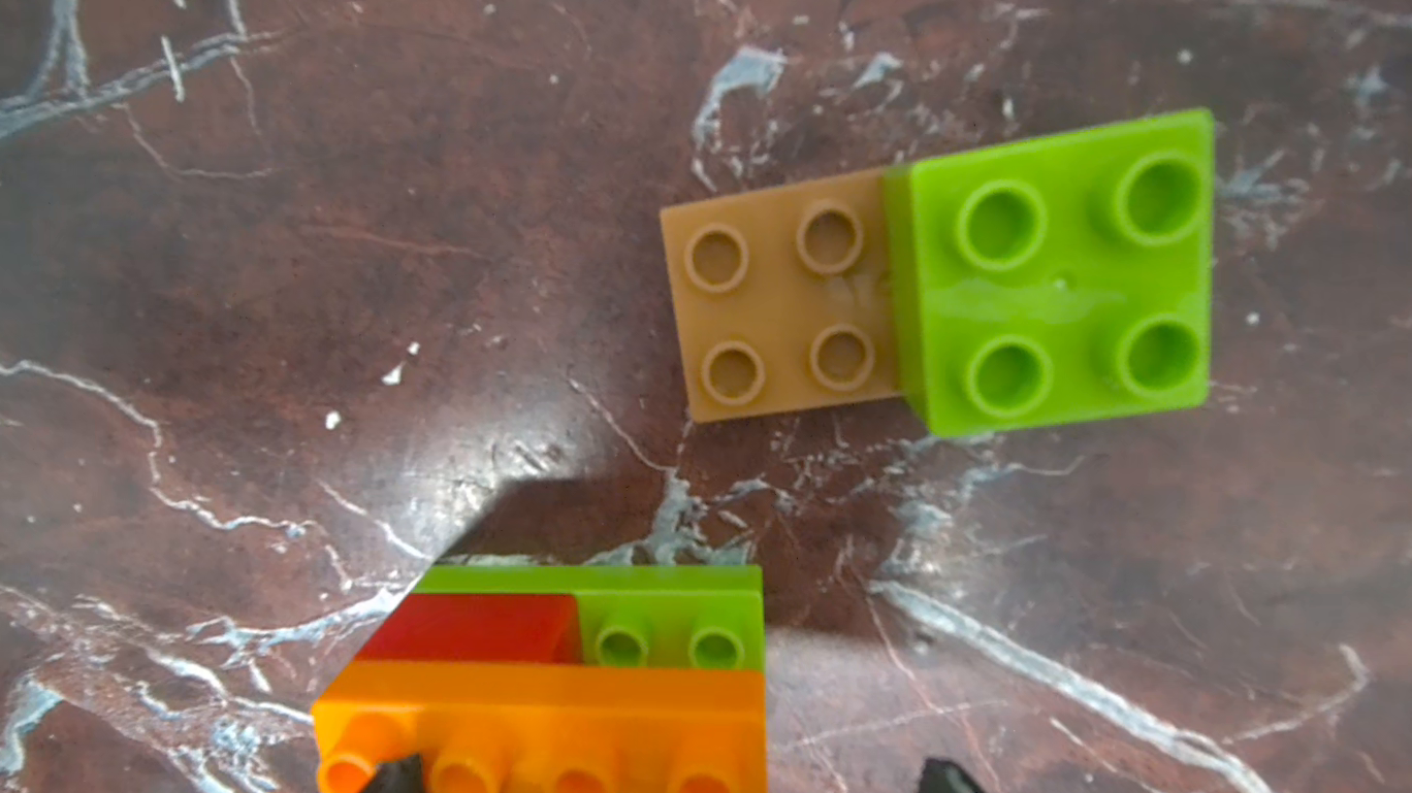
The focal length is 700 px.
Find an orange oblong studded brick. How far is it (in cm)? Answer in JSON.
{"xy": [550, 757], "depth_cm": 9.4}
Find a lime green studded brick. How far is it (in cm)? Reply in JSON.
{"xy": [666, 637], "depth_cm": 11.9}
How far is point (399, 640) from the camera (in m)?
0.110
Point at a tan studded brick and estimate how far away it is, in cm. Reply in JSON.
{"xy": [773, 294], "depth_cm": 10.4}
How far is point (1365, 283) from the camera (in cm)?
10.3
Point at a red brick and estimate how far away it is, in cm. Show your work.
Location: (486, 628)
Edges: (381, 626), (578, 629)
Size in the image = √((578 − 381)² + (629 − 626)²) = 197 px
Physical size ≈ 3.3 cm
Distance = focal length × physical size ÷ size in the image = 700 × 3.3 ÷ 197 = 11.7 cm
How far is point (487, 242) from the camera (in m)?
0.118
